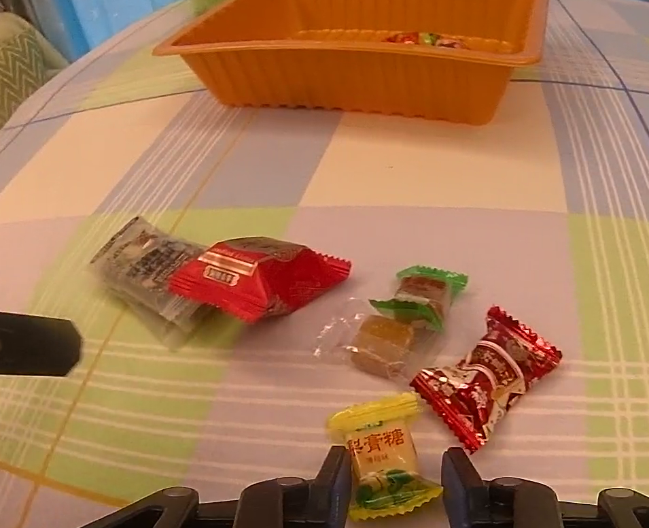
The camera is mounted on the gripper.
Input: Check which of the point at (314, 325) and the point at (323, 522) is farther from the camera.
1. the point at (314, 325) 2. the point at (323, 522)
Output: 1
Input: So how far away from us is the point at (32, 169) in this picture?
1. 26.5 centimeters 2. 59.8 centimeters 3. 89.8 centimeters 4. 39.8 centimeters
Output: 4
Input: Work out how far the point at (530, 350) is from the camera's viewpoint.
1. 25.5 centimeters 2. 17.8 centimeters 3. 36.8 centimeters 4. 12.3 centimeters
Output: 2
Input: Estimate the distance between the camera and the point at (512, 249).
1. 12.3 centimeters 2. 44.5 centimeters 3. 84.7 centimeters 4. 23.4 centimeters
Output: 4
